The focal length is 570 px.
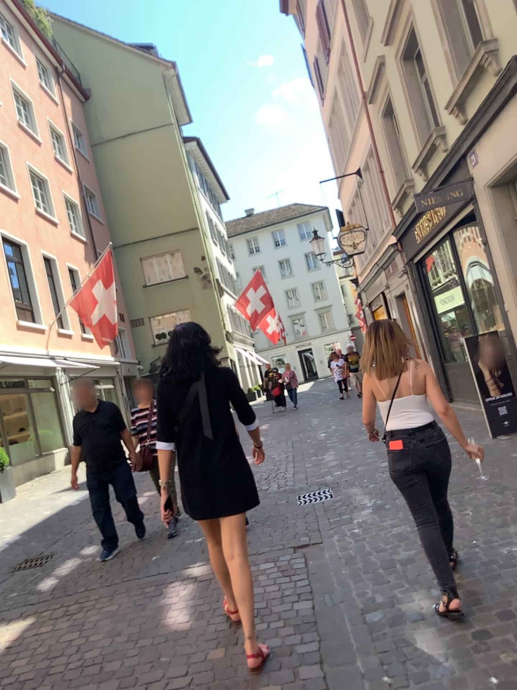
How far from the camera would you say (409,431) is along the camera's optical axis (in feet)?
9.97

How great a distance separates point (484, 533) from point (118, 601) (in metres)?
2.54

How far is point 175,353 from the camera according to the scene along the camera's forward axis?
2.94 m

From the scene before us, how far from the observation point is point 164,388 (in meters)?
2.99

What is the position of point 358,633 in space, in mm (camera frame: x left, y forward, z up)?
(-492, 2850, -1447)

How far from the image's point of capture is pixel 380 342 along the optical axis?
121 inches

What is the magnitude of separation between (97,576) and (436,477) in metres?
3.06

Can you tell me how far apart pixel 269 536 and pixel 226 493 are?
2.10 metres

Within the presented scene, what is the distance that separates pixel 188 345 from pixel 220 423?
1.41ft

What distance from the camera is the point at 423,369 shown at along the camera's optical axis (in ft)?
10.1

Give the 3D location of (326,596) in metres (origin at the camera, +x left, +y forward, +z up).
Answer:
(-0.39, 3.38, -1.49)

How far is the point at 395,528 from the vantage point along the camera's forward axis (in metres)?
4.31

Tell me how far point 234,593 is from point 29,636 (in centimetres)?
167

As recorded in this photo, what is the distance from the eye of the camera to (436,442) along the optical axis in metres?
3.01

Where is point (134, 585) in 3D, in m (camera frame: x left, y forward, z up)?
(0.93, 4.28, -1.81)

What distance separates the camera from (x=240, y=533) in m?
2.89

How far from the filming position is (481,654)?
239 centimetres
